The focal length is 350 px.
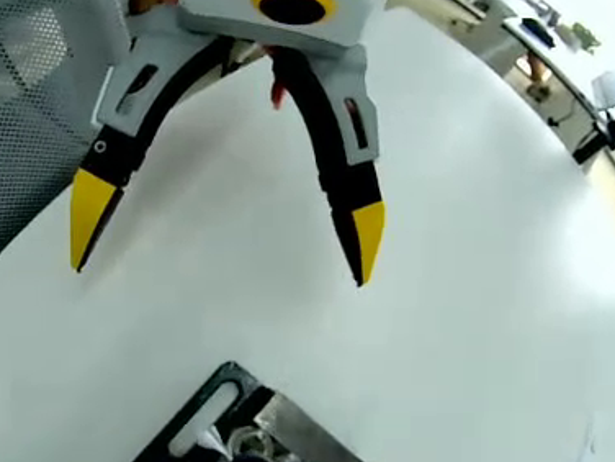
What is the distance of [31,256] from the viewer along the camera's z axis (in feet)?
0.605

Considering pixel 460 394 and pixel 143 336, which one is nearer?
pixel 143 336

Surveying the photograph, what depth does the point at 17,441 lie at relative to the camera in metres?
0.129

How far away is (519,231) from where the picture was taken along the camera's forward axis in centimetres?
35.3

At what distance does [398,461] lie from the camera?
0.203 meters

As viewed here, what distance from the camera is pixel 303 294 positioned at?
234mm

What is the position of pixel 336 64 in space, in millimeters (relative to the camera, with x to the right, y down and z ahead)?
(18, -85, 164)

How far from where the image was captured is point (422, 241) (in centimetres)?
29.0

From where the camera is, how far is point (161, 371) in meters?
0.183

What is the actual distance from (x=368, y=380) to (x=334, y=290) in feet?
0.222

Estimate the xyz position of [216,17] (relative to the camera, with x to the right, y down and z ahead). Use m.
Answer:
(-0.030, -0.086, 0.116)

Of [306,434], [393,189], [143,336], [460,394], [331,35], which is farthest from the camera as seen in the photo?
[393,189]

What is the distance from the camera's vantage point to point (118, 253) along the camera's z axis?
0.207 m

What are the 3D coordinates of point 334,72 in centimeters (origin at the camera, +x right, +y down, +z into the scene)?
(1.7, -8.1, 16.5)

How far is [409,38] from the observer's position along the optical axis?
0.481m

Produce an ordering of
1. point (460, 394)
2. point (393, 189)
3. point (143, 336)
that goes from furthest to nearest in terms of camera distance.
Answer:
point (393, 189)
point (460, 394)
point (143, 336)

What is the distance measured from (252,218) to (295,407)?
5.35 inches

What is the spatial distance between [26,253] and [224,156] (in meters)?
0.167

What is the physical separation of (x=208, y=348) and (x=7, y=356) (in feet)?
0.461

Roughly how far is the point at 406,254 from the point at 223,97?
20.8cm

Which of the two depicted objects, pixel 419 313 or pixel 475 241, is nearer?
pixel 419 313

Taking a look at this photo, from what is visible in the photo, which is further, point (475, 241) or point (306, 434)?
point (475, 241)

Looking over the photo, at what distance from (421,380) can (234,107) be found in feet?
0.889
